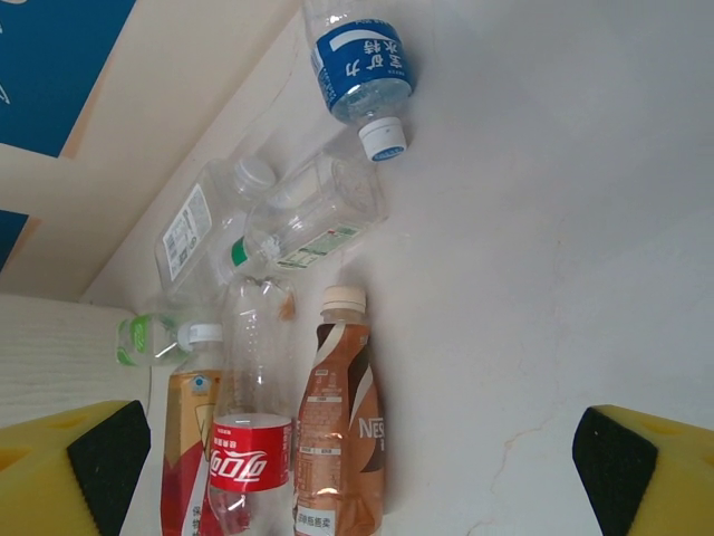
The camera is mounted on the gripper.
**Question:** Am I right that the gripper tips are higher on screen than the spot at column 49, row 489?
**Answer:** yes

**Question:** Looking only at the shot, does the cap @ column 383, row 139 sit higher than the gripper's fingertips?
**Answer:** yes

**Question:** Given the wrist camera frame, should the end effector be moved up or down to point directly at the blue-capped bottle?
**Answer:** up

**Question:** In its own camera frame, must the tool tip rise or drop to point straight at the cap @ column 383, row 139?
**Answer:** up

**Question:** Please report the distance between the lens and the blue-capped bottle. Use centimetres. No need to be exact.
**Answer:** around 29 centimeters

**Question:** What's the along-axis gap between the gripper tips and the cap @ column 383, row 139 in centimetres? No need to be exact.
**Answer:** around 25 centimeters

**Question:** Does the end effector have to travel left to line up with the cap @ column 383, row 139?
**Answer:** no

